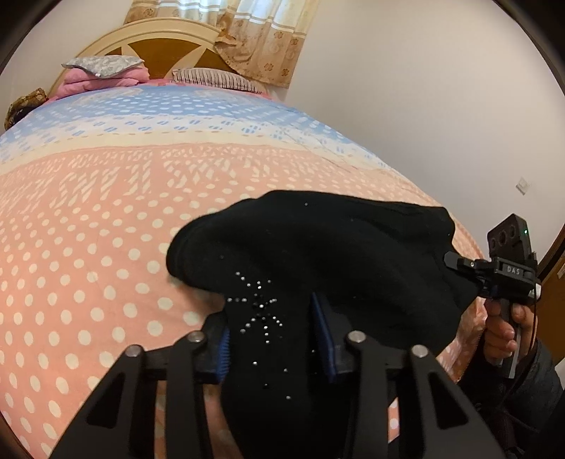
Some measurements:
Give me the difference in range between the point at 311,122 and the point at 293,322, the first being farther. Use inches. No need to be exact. 31 inches more distance.
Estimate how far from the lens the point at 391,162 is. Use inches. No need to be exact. About 53 inches from the camera.
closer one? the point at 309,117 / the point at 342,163 Pretty sure it's the point at 342,163.
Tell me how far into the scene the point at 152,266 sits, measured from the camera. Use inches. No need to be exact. Around 6 inches.
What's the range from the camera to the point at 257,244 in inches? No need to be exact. The depth is 5 inches.
